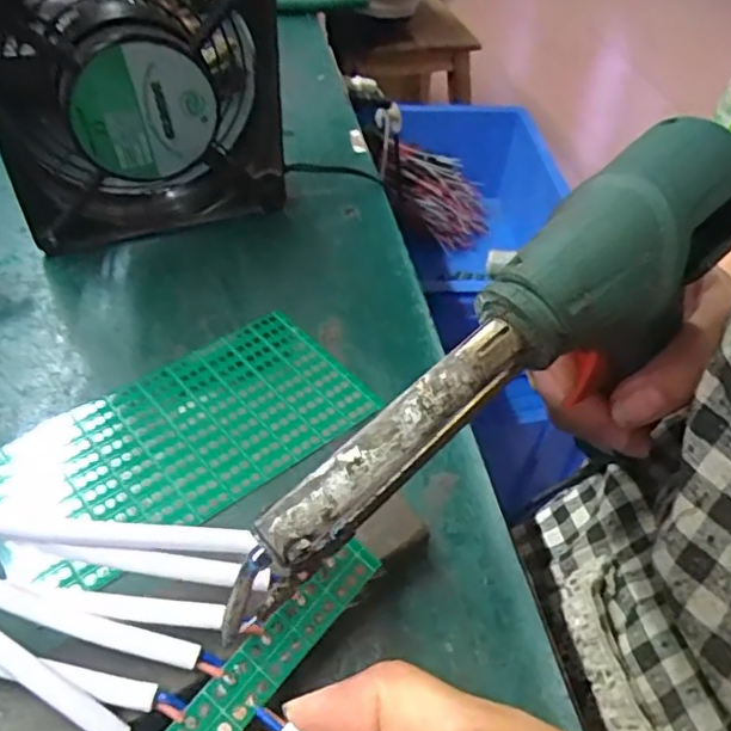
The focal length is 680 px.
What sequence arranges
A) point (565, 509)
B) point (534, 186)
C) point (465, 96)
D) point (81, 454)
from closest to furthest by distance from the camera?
point (81, 454), point (565, 509), point (534, 186), point (465, 96)

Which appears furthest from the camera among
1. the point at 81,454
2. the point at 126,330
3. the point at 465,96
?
the point at 465,96

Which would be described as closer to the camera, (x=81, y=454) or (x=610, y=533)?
(x=81, y=454)

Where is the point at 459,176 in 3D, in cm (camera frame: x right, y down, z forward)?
(16.3, -33.1, 118.4)

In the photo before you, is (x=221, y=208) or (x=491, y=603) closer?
(x=491, y=603)

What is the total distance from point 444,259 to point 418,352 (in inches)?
36.36

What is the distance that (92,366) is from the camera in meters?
0.266

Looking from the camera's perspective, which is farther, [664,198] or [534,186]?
[534,186]

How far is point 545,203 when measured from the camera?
4.027ft

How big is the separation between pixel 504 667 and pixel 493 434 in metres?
0.766

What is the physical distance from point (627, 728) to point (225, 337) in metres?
0.209

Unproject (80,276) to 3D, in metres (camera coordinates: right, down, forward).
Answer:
(-0.129, -0.040, 0.307)

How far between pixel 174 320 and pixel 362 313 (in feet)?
0.263

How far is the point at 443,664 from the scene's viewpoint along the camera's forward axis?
193 millimetres

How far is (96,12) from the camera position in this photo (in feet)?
0.946

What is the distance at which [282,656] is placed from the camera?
17.6 centimetres

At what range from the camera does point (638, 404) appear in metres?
0.227

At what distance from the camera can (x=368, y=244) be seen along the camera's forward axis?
0.331 metres

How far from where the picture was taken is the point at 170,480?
0.753 feet

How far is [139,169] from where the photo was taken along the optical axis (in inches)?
11.79

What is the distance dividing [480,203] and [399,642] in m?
1.094

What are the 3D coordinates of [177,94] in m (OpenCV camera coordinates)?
(-0.079, -0.114, 0.285)
